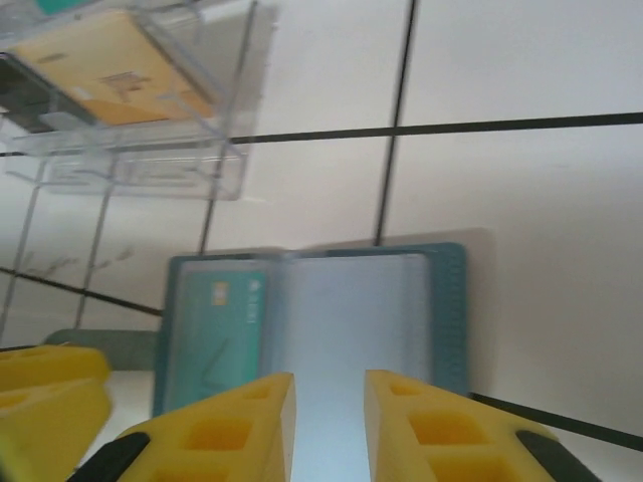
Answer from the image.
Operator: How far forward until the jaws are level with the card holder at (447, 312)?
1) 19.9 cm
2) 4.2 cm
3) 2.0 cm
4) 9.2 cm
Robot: 2)
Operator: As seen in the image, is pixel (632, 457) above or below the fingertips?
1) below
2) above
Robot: 1)
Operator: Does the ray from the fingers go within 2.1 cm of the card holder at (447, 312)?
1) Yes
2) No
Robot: 2)
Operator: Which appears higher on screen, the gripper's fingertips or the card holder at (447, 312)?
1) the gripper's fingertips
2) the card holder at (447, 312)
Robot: 2)
